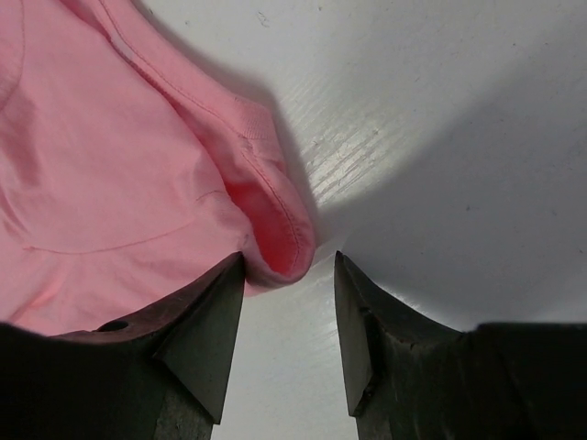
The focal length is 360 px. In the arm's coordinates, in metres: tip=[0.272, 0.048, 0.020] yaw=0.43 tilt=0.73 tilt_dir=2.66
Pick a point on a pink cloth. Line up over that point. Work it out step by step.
Pink cloth: pixel (143, 173)
Where the gripper would land: (292, 260)
Offset right in the picture ≈ -0.078 m
Offset up in the picture ≈ 0.030 m
Picture right, in the arm's axes = (cos(yaw), sin(yaw)) = (cos(0.43), sin(0.43)) = (0.909, 0.417)
Picture up, in the arm's axes = (-sin(yaw), cos(yaw)) = (-0.417, 0.909)
Move = offset right × picture right + offset up × picture up = -0.078 × (0.909, 0.417) + 0.030 × (-0.417, 0.909) = (-0.083, -0.005) m
Target = tip + move = (0.272, 0.048) + (-0.083, -0.005) = (0.189, 0.043) m
Length of the move = √((-0.083)² + (-0.005)²) = 0.083 m
Lined up before moving (within 0.02 m)? 0.083 ≥ 0.02, so no
